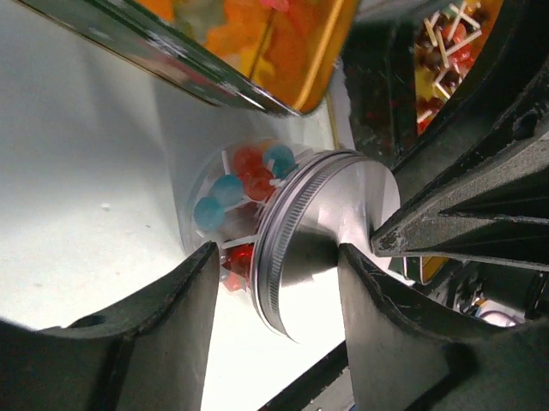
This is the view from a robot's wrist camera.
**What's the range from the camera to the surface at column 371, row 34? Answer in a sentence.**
The z-distance from the camera to the surface at column 371, row 34 is 176 millimetres.

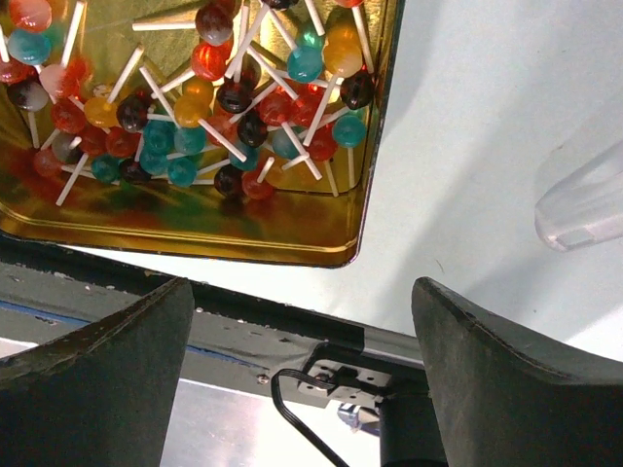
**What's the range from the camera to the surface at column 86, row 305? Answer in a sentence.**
The z-distance from the camera to the surface at column 86, row 305 is 322 millimetres.

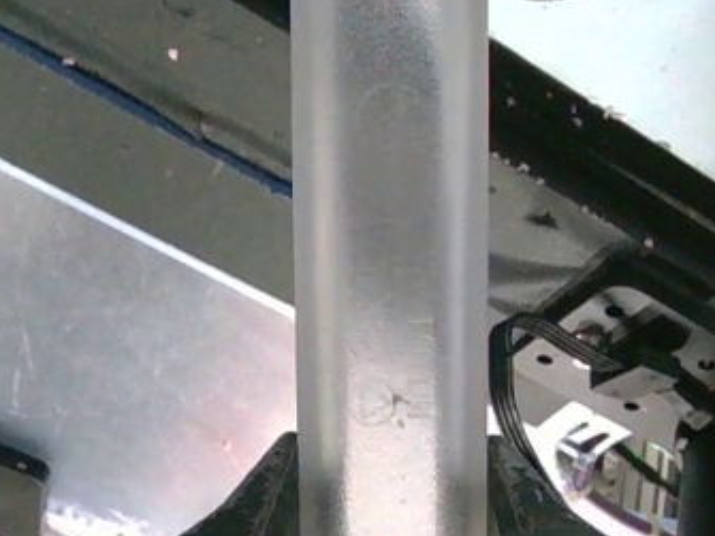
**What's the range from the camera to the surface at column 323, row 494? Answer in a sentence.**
The z-distance from the camera to the surface at column 323, row 494 is 117 millimetres.

